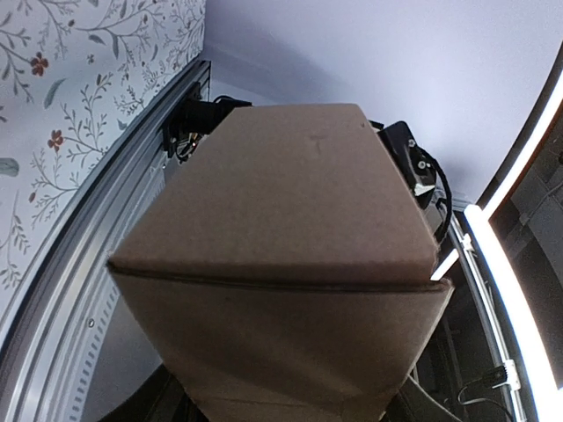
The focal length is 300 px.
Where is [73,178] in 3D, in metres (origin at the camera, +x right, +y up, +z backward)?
(-0.182, 0.025, -0.223)

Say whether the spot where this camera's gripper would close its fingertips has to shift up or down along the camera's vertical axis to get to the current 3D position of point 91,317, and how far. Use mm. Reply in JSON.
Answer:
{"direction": "down", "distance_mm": 67}

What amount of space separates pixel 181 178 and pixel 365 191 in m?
0.044

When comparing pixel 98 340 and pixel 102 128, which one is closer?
pixel 102 128

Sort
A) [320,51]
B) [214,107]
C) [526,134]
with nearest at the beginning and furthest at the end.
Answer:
[214,107] < [320,51] < [526,134]

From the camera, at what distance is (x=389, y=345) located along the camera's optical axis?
0.168 feet

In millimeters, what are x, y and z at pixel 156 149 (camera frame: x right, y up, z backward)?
(-186, 88, -424)

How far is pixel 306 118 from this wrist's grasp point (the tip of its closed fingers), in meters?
0.086

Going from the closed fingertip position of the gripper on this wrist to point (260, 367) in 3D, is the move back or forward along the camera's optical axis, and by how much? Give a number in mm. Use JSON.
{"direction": "back", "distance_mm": 34}

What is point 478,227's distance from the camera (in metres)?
0.682

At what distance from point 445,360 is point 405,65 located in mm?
2894

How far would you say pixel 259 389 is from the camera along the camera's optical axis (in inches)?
2.59

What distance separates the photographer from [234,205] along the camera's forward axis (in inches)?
2.34

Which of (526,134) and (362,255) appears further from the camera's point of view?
(526,134)

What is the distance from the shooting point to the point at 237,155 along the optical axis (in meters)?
0.081

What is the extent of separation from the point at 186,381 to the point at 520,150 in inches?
97.13

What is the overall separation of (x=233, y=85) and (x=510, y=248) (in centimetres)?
256.9

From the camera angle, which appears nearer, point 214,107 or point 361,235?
point 361,235

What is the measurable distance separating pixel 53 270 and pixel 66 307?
4.0cm

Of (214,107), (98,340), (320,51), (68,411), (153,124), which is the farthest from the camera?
(320,51)

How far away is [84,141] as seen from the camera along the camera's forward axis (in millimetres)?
231

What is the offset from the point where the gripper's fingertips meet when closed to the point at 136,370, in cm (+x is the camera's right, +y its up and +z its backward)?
(-23.5, -21.8, -31.4)

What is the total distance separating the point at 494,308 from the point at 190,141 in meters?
0.765

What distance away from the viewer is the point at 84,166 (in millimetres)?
238

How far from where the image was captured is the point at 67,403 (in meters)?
0.200

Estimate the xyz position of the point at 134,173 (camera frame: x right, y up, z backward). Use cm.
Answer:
(-18.8, 4.3, -35.9)

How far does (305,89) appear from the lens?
0.694 meters
